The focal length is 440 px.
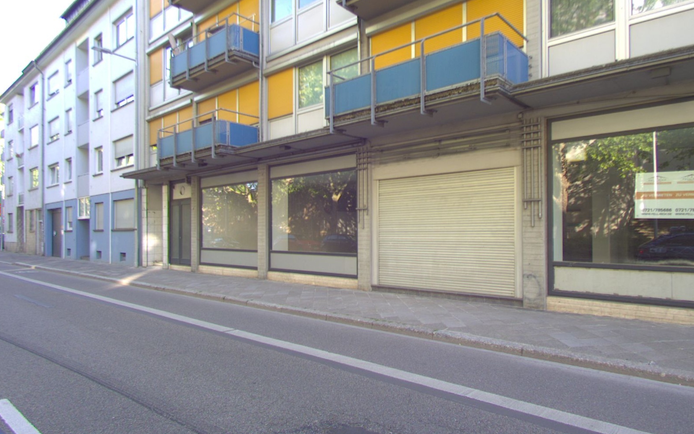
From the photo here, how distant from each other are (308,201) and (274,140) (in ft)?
22.8

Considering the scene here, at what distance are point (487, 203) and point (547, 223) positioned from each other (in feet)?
3.96

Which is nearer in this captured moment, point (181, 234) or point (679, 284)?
point (679, 284)

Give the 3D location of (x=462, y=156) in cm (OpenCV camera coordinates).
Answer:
(234, -119, 894)

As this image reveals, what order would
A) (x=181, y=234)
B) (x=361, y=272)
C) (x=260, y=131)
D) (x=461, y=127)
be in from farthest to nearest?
(x=181, y=234) → (x=260, y=131) → (x=361, y=272) → (x=461, y=127)

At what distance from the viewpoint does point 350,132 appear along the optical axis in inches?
386

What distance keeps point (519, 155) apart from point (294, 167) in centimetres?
634

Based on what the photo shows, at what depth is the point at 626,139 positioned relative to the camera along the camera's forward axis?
297 inches

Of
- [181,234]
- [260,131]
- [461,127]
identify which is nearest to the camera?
[461,127]

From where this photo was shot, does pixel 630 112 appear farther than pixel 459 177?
No

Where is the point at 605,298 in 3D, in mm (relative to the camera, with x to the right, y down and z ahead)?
(4245, 1309, 7178)

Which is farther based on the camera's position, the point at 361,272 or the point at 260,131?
the point at 260,131

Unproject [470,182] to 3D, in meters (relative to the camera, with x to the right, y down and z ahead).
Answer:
(2.49, -0.67, 8.82)

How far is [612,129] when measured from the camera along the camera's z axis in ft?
23.6

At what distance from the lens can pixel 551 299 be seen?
7.71 metres

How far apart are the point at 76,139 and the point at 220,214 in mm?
14022

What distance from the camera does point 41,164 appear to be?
2951 cm

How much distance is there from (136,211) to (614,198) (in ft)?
57.3

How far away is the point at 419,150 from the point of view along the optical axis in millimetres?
9648

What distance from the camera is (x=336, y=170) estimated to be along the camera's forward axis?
11232mm

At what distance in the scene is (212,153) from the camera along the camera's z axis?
1239 cm

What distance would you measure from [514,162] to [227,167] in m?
9.32

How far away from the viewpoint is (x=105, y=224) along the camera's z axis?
71.0 ft
